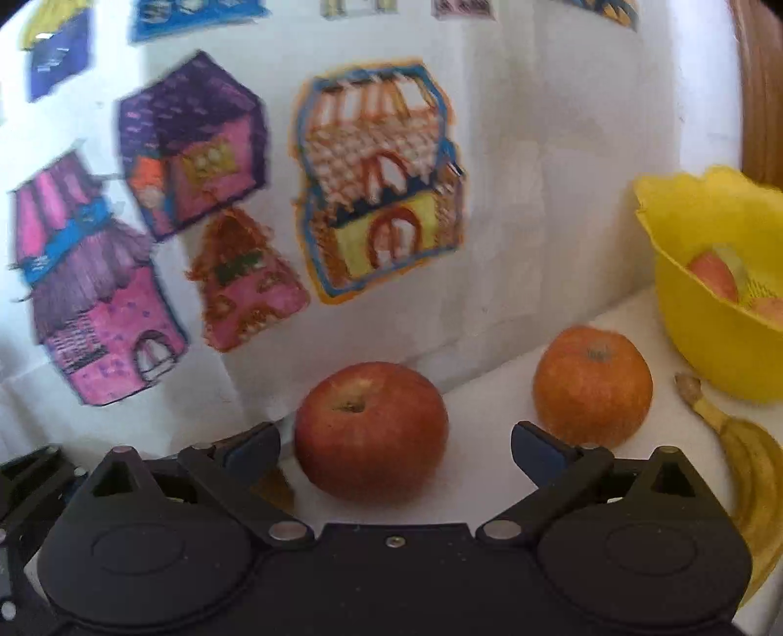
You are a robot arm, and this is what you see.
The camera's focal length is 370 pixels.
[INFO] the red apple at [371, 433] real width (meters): 0.068
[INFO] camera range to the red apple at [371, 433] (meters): 0.141
